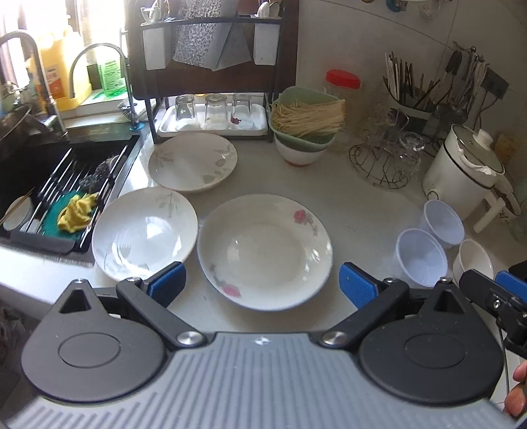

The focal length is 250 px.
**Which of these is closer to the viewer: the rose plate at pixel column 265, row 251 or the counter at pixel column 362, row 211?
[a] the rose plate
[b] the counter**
a

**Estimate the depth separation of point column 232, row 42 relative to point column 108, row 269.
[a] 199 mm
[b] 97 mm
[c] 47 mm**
b

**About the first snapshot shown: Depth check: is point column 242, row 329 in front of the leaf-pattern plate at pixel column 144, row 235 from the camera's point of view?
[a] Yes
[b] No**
a

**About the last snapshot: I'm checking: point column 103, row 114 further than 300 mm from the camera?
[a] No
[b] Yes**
b

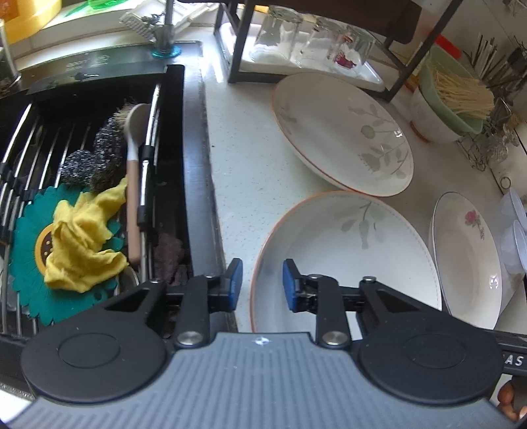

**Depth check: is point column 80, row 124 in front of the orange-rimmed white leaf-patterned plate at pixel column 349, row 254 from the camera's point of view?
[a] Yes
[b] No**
b

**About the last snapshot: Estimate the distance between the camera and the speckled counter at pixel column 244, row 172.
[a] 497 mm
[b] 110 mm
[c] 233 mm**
c

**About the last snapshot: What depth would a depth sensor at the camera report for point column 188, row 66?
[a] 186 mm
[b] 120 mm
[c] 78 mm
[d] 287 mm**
d

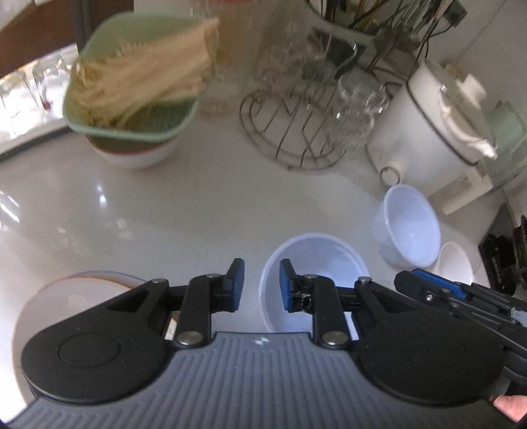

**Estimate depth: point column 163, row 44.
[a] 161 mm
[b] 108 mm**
a

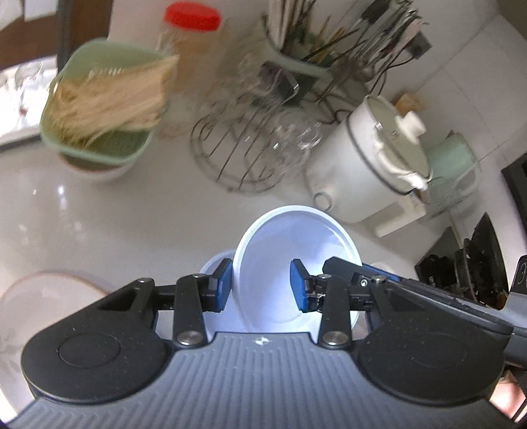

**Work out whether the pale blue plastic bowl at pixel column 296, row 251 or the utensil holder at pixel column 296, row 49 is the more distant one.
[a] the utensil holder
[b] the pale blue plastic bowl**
a

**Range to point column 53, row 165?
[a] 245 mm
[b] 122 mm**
a

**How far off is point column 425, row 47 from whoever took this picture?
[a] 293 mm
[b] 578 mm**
b

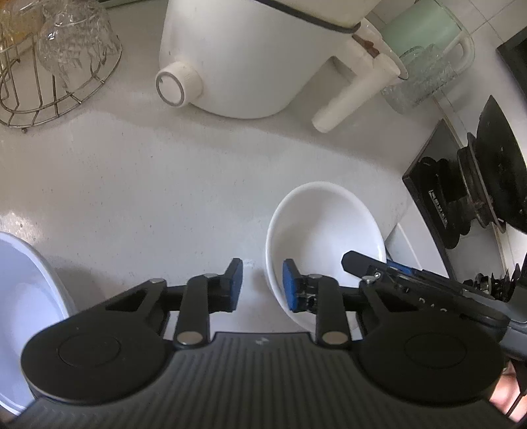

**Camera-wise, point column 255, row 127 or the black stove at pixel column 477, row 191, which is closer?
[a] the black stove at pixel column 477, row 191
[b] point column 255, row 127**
b

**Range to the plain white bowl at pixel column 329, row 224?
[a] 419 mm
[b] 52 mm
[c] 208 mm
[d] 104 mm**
c

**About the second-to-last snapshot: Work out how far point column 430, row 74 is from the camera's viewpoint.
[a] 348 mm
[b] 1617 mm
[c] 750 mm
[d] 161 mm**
c

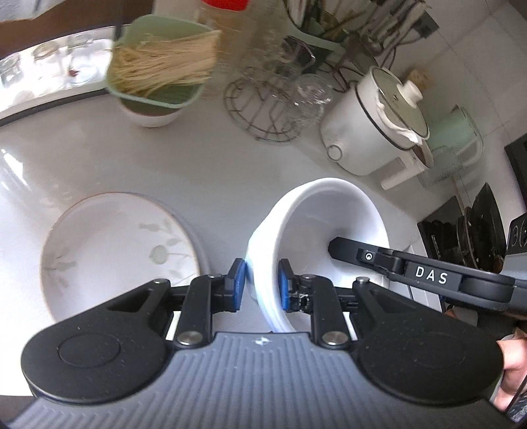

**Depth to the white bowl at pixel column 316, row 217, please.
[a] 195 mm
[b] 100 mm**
a

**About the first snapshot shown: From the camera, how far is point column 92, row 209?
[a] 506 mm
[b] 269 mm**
a

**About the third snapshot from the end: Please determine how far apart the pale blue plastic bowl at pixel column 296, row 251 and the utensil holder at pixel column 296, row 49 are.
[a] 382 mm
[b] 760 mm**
a

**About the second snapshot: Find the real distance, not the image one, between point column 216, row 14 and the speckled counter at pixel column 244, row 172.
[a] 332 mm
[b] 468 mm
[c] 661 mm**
a

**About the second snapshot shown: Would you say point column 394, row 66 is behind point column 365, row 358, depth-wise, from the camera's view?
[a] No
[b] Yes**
b

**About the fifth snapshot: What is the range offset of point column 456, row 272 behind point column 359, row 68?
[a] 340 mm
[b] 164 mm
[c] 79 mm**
b

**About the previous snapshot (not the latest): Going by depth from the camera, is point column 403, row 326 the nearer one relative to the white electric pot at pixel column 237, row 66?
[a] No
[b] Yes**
b

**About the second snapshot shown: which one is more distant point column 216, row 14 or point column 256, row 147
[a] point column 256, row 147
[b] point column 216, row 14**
b

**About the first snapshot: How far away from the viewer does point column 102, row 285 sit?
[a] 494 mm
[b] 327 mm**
b

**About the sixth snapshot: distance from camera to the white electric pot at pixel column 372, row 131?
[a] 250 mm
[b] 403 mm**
b

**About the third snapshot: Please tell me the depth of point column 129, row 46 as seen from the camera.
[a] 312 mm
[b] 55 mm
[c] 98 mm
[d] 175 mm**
d

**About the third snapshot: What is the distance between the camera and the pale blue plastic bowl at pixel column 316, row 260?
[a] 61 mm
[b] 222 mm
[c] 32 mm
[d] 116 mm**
b

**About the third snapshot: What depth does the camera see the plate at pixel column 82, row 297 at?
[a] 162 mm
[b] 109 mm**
a

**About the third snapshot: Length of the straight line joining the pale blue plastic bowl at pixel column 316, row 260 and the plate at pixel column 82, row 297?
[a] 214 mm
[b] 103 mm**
a

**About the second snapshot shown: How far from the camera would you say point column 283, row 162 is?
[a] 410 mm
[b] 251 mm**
b

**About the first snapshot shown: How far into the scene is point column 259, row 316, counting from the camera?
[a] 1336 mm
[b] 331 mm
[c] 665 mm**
b

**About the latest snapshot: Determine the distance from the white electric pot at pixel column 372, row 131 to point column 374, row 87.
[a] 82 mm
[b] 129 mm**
a

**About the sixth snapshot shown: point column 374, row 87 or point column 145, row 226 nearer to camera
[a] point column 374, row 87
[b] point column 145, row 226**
b

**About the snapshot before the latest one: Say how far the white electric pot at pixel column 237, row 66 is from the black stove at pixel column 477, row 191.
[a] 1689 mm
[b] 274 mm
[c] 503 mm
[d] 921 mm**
c

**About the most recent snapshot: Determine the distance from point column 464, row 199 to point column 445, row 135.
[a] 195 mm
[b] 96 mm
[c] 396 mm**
c

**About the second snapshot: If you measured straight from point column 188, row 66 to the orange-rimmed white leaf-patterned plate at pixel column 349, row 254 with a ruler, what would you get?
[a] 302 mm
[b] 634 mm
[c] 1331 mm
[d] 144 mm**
a

